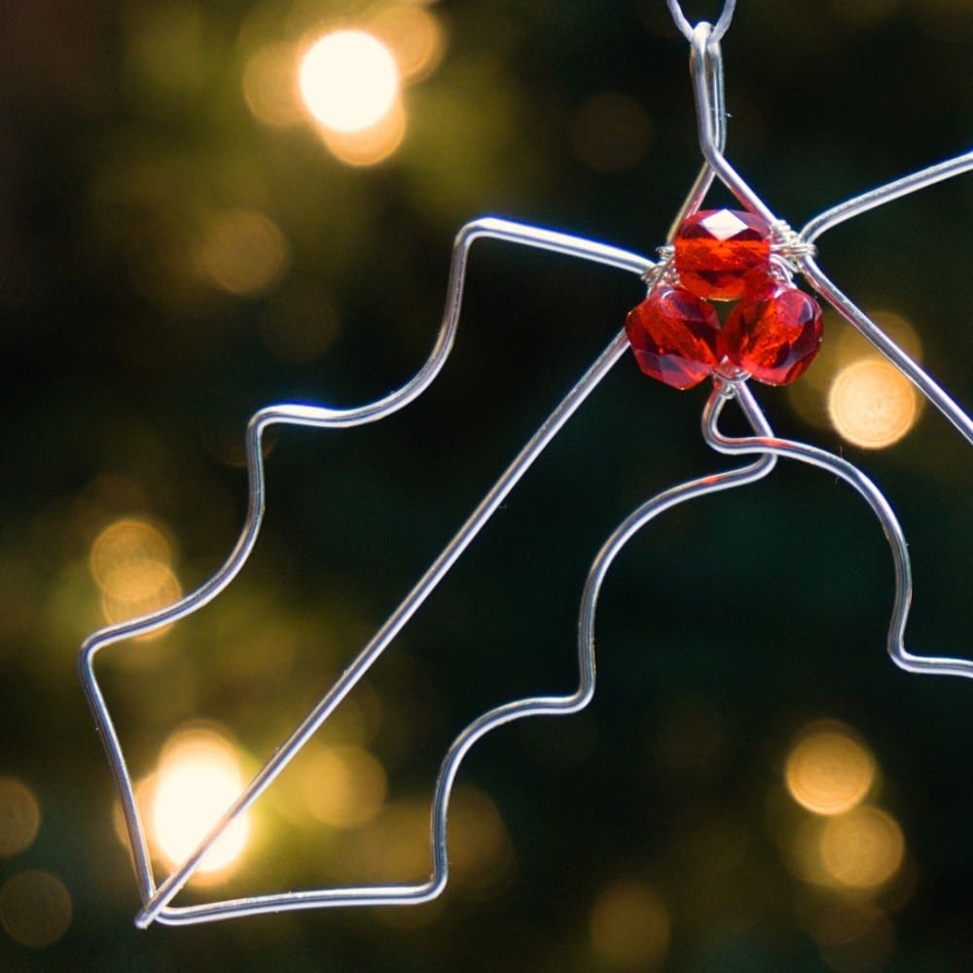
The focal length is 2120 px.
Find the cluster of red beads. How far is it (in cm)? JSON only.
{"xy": [747, 328], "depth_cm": 16.7}
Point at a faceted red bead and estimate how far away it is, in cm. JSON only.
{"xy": [674, 337], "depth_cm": 16.8}
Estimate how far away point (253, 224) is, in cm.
24.9
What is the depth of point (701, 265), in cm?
16.6
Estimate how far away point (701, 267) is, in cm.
16.6
